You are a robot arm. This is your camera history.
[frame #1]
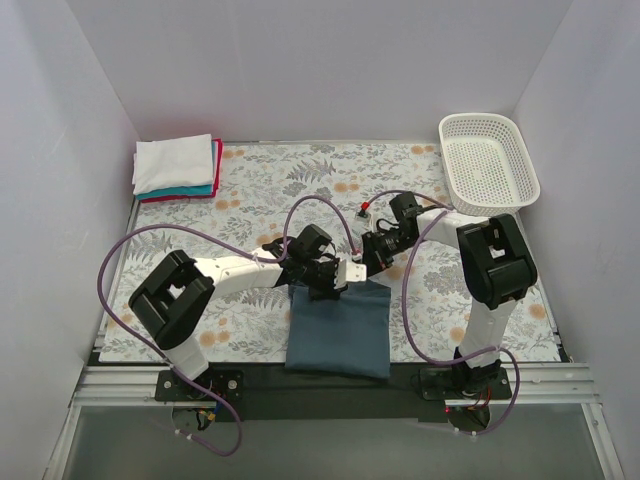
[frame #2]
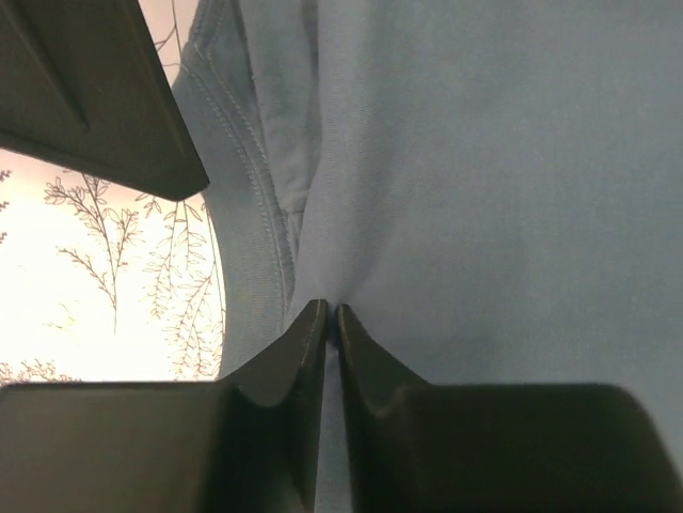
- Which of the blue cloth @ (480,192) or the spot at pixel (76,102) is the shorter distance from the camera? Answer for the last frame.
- The spot at pixel (76,102).
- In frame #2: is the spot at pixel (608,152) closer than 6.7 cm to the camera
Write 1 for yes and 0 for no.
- 0
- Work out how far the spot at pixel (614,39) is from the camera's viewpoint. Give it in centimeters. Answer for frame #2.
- Approximately 14.8 cm.
